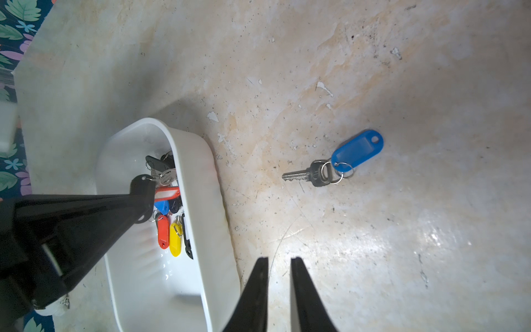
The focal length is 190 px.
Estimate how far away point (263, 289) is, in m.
0.07
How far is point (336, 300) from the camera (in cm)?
18.5
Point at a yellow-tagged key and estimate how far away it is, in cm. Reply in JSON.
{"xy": [176, 227], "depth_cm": 26.1}
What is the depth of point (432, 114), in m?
0.15
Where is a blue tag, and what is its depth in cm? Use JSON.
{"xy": [364, 147], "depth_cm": 16.7}
